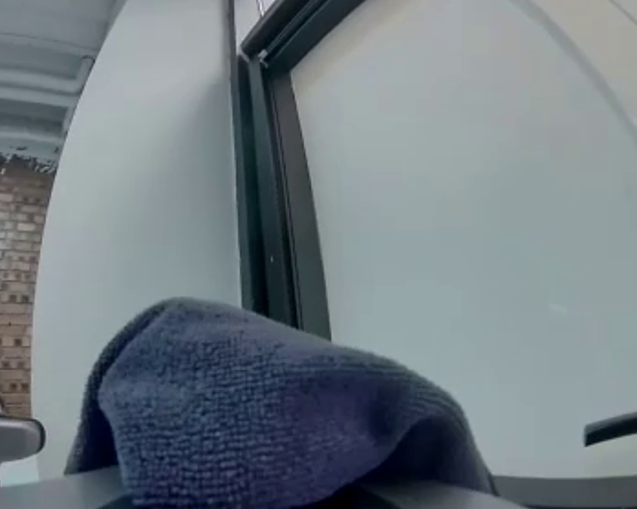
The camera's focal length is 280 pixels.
Guess how far the spot at pixel x=17, y=277 is from the lens.
a: 0.512 m
b: 0.262 m
c: 1.958 m
d: 1.002 m

d

The spot at pixel x=90, y=119 — depth?
a: 0.606 m
b: 0.322 m

b

Which of the cloth near x=257, y=420 and the spot at pixel x=240, y=204 is at the greater distance from the camera?
a: the spot at pixel x=240, y=204
b: the cloth near x=257, y=420

a

